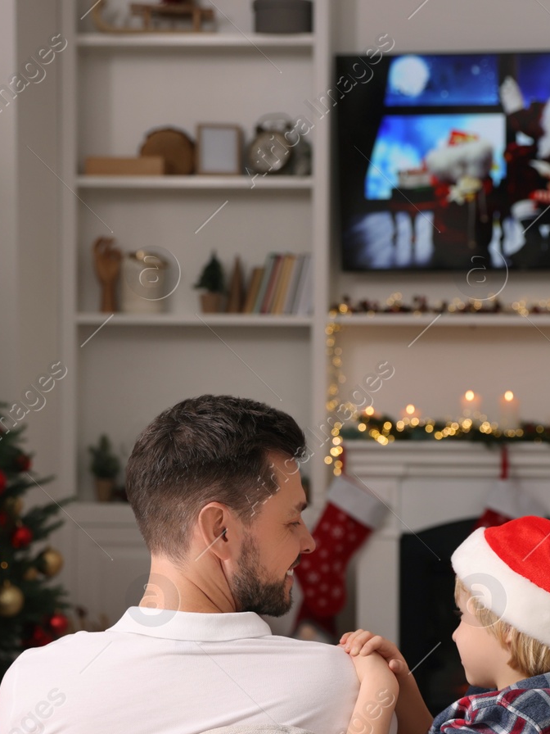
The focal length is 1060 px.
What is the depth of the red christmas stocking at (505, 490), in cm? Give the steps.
Edge pixels: (502, 444), (502, 523)
True size ≈ 28.4 cm
Apparent size = 523 - 444 = 79 px
Distance from the camera = focal length * true size / apparent size = 1060 * 28.4 / 79 = 381.1 cm
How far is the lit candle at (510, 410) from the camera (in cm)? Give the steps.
Edge pixels: (509, 389), (509, 430)
True size ≈ 15.0 cm
Apparent size = 430 - 389 = 41 px
Distance from the camera = focal length * true size / apparent size = 1060 * 15.0 / 41 = 387.8 cm
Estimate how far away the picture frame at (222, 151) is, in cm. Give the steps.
Edge pixels: (219, 123), (219, 174)
True size ≈ 19.9 cm
Apparent size = 174 - 123 = 51 px
Distance from the camera = focal length * true size / apparent size = 1060 * 19.9 / 51 = 413.6 cm
